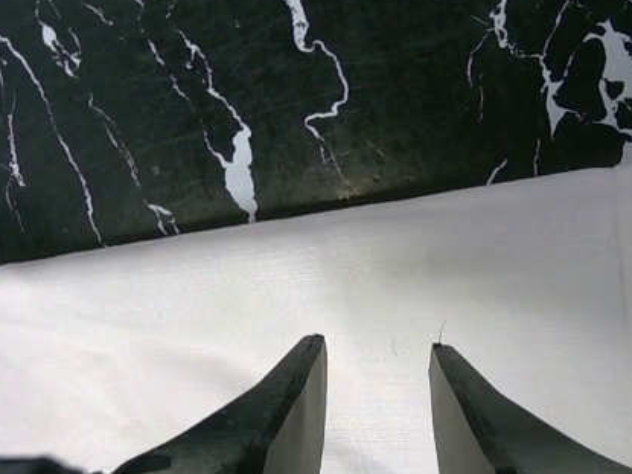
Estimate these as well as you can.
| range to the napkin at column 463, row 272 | 18.0 centimeters |
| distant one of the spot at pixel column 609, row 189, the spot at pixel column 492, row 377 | the spot at pixel column 492, row 377 |
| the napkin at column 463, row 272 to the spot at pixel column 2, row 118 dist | 18.3 centimeters |
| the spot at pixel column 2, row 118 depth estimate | 24.1 centimeters |
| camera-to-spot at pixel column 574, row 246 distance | 16.4 centimeters |
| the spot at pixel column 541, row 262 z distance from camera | 16.9 centimeters |
